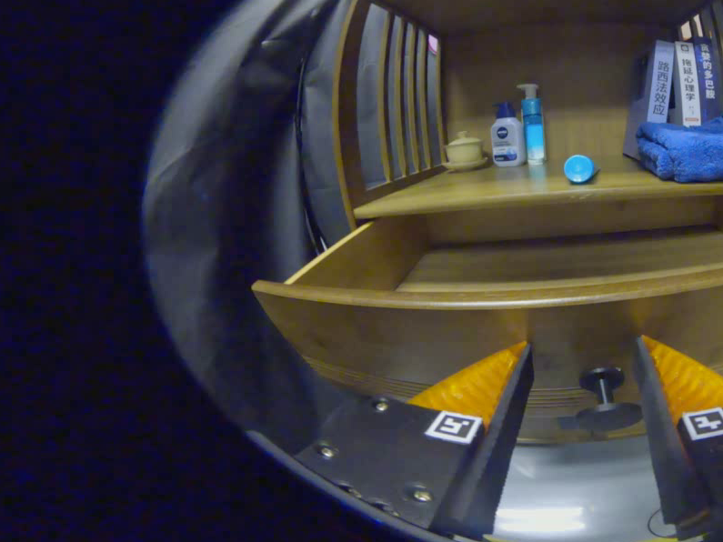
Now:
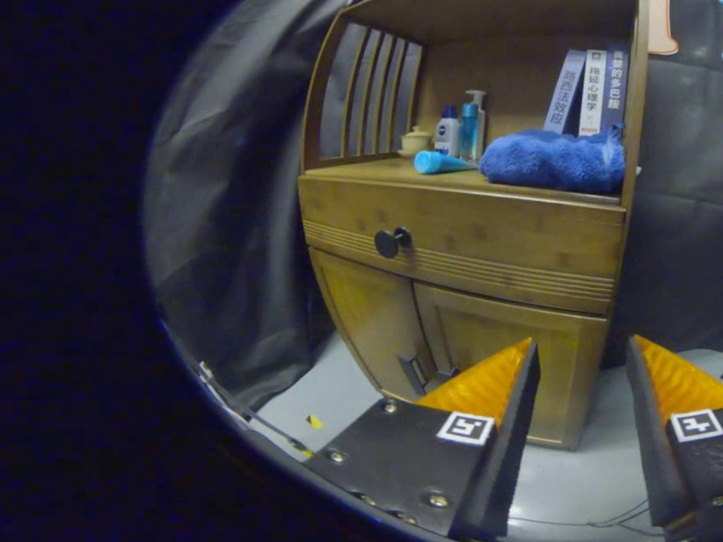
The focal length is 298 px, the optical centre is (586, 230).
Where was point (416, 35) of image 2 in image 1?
[433, 25]
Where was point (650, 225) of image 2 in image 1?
hidden
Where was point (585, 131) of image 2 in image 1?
[689, 121]
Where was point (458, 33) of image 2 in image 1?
[489, 21]
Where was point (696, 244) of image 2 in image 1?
out of view
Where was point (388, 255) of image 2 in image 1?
hidden
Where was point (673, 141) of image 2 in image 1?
hidden
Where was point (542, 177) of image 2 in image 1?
out of view
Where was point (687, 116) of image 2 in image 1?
out of view
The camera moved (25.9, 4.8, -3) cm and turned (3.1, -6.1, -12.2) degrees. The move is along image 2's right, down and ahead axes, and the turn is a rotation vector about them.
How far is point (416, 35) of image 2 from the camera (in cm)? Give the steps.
In image 1: (433, 25)
Lens distortion: too large to triangulate
Depth ≈ 47.7 cm
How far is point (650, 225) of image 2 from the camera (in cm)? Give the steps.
In image 1: hidden, so can't triangulate
Depth ≈ 71.9 cm
